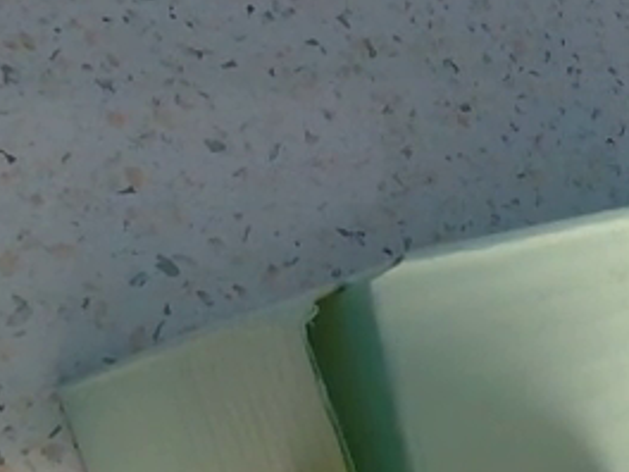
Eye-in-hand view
For the spot at column 301, row 120 versus the spot at column 556, row 241, closer to the camera is the spot at column 556, row 241.
In camera coordinates, the spot at column 394, row 184 has a depth of 0.207 m.
For the spot at column 625, row 251 versus the spot at column 282, row 182, closer to the camera is the spot at column 625, row 251.
The spot at column 456, row 451 is at a depth of 0.085 m.
The depth of the spot at column 120, row 427 is 0.147 m.
